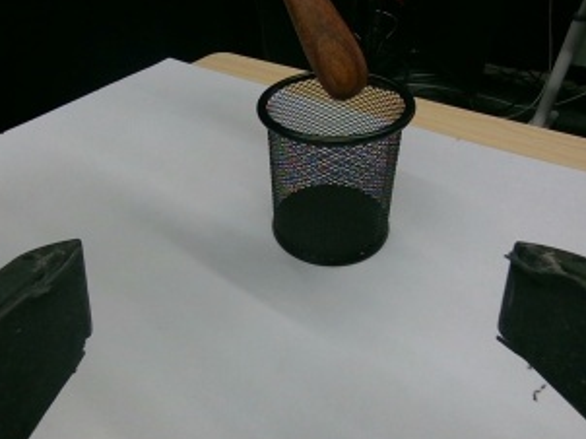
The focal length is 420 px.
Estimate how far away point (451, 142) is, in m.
0.374
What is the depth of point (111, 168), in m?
0.389
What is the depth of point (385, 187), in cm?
25.1
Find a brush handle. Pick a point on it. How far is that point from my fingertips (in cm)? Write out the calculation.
Where the fingertips would meet: at (288, 251), depth ≈ 11.2 cm
Brush handle: at (334, 55), depth ≈ 21.0 cm
Forward = object depth - fingertip depth = 21.0 - 11.2 = 9.8 cm
Right of the fingertips ≈ 3.1 cm
Down from the fingertips ≈ -9.2 cm
Total distance = √(forward² + right² + down²) = √(9.8² + 3.1² + (-9.2)²) = 13.8 cm
